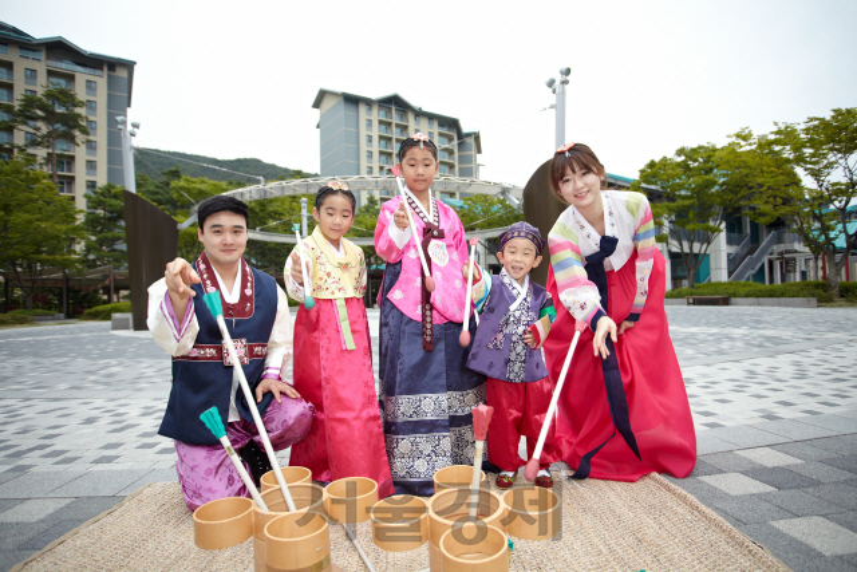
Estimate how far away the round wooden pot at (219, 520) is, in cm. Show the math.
Endpoints: (193, 523), (253, 523)
Physical span ≈ 18.3 cm
Span in the image = 253 - 193 = 60 px
Focal length ≈ 430 px
Distance = focal length · physical span / span in the image = 430 · 18.3 / 60 = 131.2 cm
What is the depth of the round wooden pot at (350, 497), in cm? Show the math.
Endpoints: (323, 499), (378, 499)
Physical span ≈ 18.4 cm
Span in the image = 378 - 323 = 55 px
Distance = focal length · physical span / span in the image = 430 · 18.4 / 55 = 143.9 cm
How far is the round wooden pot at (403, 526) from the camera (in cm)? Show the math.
Endpoints: (371, 523), (428, 523)
Physical span ≈ 17.1 cm
Span in the image = 428 - 371 = 57 px
Distance = focal length · physical span / span in the image = 430 · 17.1 / 57 = 129.0 cm
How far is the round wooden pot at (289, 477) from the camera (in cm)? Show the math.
Endpoints: (260, 482), (311, 472)
Physical span ≈ 19.9 cm
Span in the image = √((311 - 260)² + (482 - 472)²) = 52 px
Distance = focal length · physical span / span in the image = 430 · 19.9 / 52 = 164.6 cm
